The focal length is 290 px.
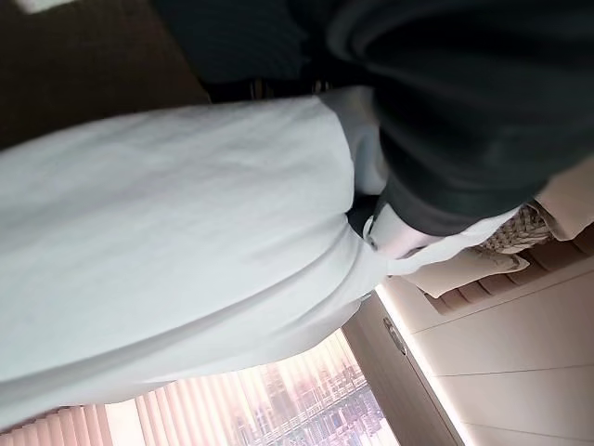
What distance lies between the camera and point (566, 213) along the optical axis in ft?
3.141
